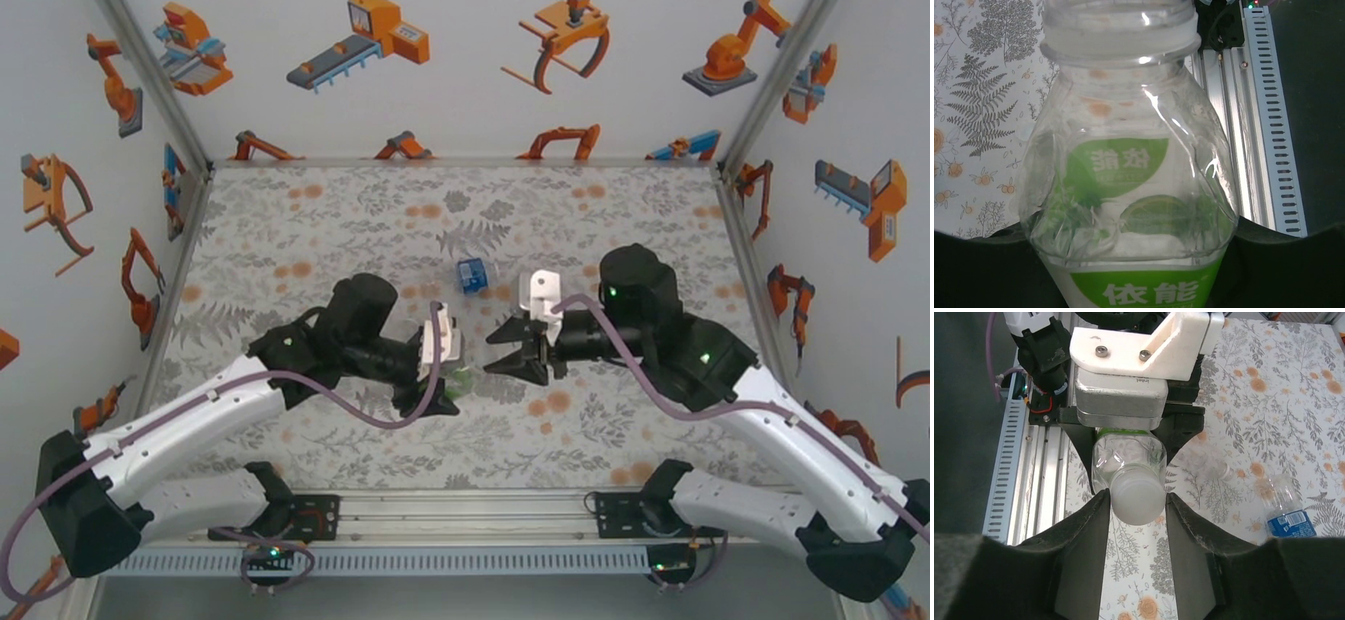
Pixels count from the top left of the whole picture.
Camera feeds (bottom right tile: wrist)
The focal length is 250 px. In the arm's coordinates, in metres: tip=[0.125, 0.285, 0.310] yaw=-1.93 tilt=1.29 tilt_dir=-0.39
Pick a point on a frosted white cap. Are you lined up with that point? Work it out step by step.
Frosted white cap: pixel (1136, 498)
Spot straight below the gripper: (1137, 497)
Error right in the image ≈ -0.001 m
Error up in the image ≈ -0.001 m
Image right, in the arm's axes = (cos(yaw), sin(yaw)) = (cos(-1.93), sin(-1.93)) = (-0.352, -0.936)
Image up, in the arm's axes = (-sin(yaw), cos(yaw)) = (0.936, -0.352)
Move = error right * image right + error up * image up = -0.001 * (-0.352, -0.936) + (-0.001) * (0.936, -0.352) = (-0.001, 0.001) m
New position = tip + move = (0.125, 0.285) + (-0.001, 0.001) = (0.124, 0.286) m
Length of the move = sqrt((-0.001)^2 + 0.001^2) = 0.001 m
Lined up (within 0.02 m)? 0.001 < 0.02, so yes
